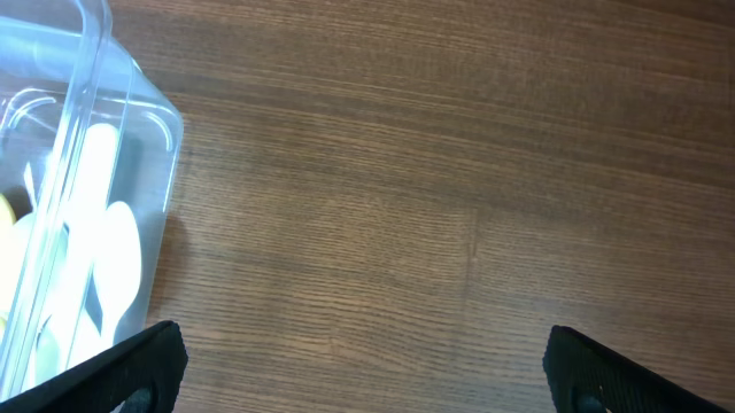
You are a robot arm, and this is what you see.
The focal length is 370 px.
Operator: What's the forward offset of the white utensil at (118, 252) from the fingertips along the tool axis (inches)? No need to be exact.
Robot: 4 inches.
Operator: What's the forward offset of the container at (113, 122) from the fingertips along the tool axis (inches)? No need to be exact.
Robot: 6 inches.
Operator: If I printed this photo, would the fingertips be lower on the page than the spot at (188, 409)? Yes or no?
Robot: No.
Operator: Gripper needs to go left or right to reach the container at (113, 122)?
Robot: Left.
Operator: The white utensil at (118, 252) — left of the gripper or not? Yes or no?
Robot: Yes.
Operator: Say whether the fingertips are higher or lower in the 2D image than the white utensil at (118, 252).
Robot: Lower.
